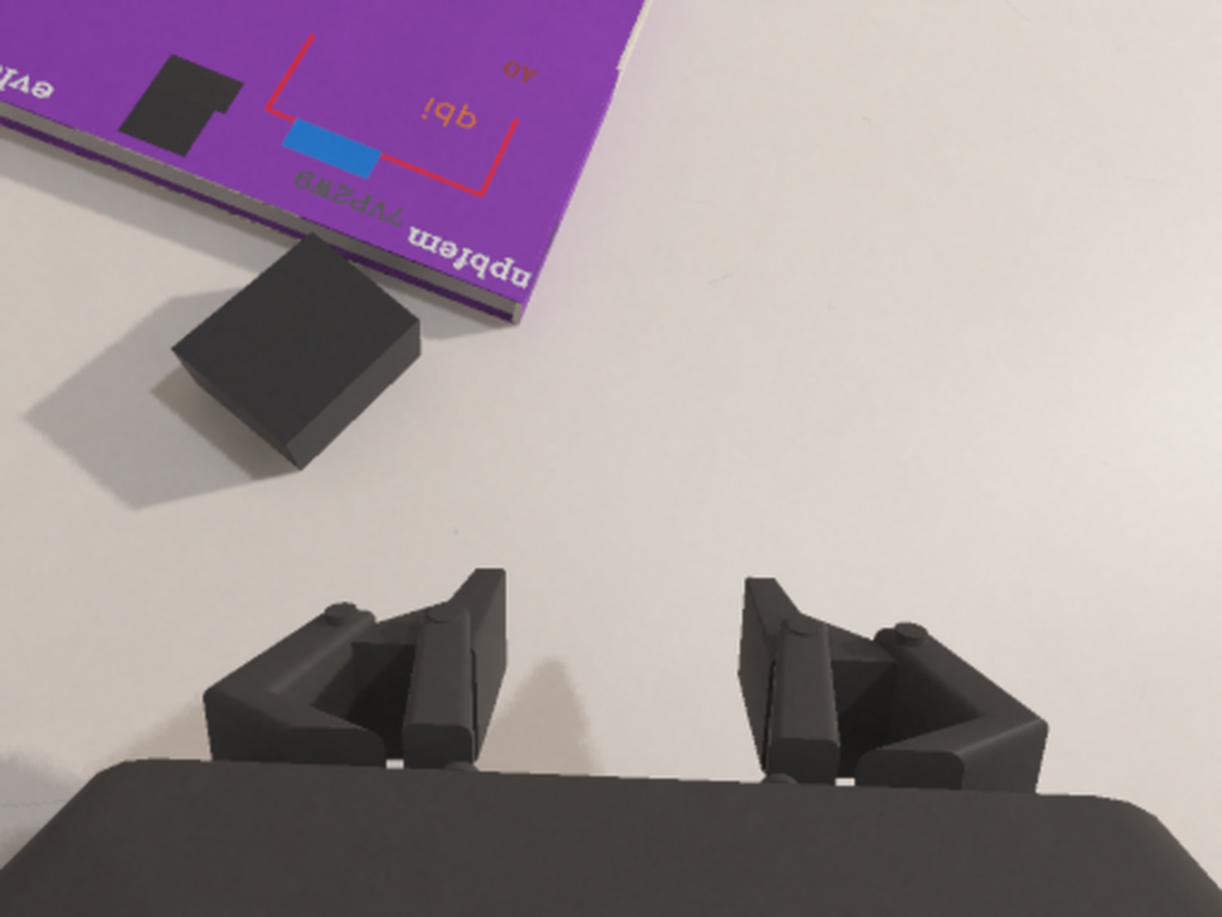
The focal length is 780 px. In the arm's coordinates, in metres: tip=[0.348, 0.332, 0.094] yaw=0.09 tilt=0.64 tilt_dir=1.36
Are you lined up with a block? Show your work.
Block: pixel (301, 349)
Spot straight below the gripper: (577, 645)
Error right in the picture ≈ -0.068 m
Error up in the picture ≈ 0.058 m
Picture right, in the arm's axes = (cos(yaw), sin(yaw)) = (cos(0.09), sin(0.09)) = (0.996, 0.090)
Picture up, in the arm's axes = (-sin(yaw), cos(yaw)) = (-0.090, 0.996)
Move = error right × picture right + error up × picture up = -0.068 × (0.996, 0.090) + 0.058 × (-0.090, 0.996) = (-0.073, 0.052) m
Target = tip + move = (0.348, 0.332) + (-0.073, 0.052) = (0.275, 0.384) m
Length of the move = √((-0.073)² + 0.052²) = 0.090 m
Lined up (within 0.02 m)? 0.090 ≥ 0.02, so no
